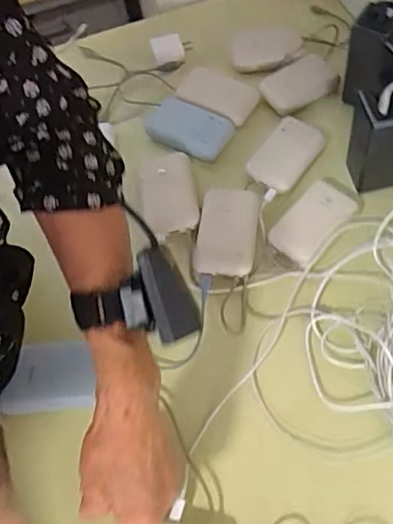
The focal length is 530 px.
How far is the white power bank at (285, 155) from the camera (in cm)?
65.6
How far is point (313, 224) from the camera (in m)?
0.595
